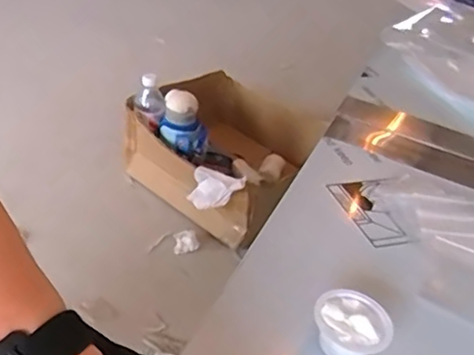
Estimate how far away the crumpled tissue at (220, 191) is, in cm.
111.9
